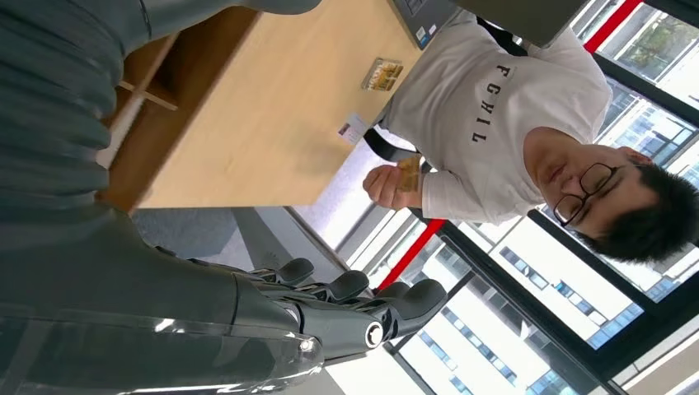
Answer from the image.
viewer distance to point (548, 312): 3.36 metres
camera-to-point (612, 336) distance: 3.17 metres
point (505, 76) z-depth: 0.82 metres
